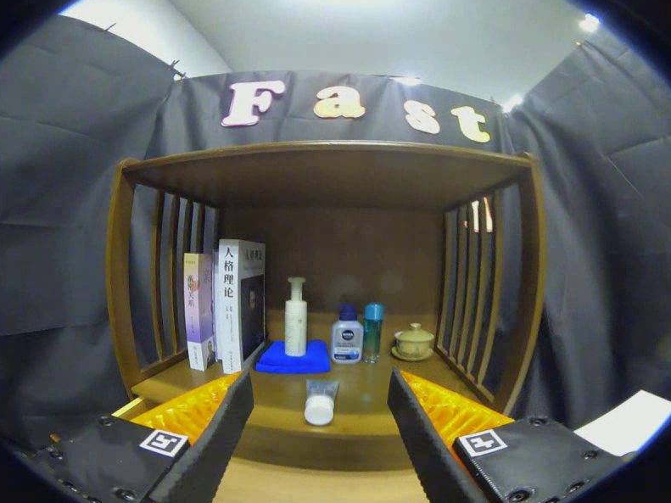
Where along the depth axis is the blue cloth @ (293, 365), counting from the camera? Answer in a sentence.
In camera coordinates, the blue cloth @ (293, 365) has a depth of 45.0 cm.
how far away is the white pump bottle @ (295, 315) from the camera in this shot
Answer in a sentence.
The z-distance from the camera to the white pump bottle @ (295, 315) is 51.3 cm.
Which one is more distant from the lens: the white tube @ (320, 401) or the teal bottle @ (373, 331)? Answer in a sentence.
When the white tube @ (320, 401) and the teal bottle @ (373, 331) are compared by camera distance, the farther is the teal bottle.
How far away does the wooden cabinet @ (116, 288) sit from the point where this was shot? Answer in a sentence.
The distance from the camera to the wooden cabinet @ (116, 288) comes out to 29.6 cm.
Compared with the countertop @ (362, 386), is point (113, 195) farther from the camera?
no
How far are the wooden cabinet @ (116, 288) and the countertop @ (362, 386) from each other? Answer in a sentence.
Going straight from the wooden cabinet @ (116, 288) to the countertop @ (362, 386) covers 41.5 cm.
